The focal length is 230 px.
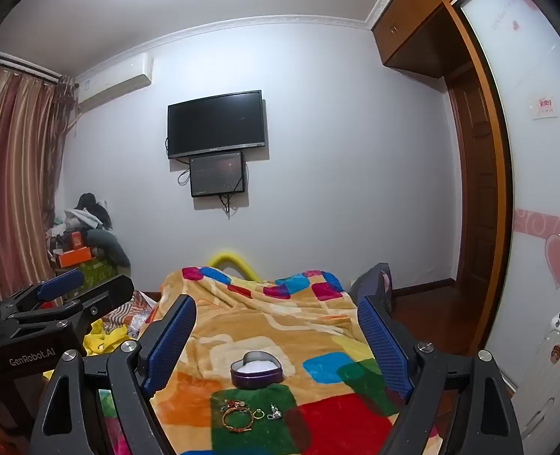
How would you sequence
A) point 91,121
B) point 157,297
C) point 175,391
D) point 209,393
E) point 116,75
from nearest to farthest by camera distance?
1. point 175,391
2. point 209,393
3. point 157,297
4. point 116,75
5. point 91,121

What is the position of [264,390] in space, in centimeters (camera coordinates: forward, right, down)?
(35.7, -2.7, 30.3)

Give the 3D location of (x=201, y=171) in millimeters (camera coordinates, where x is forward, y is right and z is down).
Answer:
(1552, -555, -404)

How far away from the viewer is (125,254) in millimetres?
1687

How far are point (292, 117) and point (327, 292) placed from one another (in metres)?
1.281

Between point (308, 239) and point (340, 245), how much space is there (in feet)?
0.817

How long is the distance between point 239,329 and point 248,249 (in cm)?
116.2

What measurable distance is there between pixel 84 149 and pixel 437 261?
3.522m

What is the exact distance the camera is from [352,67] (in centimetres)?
153.8

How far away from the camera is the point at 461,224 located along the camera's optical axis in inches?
65.92

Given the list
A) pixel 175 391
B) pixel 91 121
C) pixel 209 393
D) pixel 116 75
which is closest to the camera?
pixel 175 391

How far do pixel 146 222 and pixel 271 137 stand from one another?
3.912 ft

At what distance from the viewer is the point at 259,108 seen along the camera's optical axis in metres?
1.509

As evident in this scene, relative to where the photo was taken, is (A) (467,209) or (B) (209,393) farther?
(A) (467,209)

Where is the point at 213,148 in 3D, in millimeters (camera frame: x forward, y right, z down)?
(1536, -463, -563)

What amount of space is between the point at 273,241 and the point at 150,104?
1546 millimetres

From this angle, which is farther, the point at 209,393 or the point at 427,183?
the point at 427,183

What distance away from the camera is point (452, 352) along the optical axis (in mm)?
993

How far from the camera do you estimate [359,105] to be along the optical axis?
5.214 ft

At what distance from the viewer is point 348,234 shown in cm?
172.6

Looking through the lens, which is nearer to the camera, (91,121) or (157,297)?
(157,297)

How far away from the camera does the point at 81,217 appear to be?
1365 mm

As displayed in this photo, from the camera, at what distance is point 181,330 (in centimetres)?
10.5
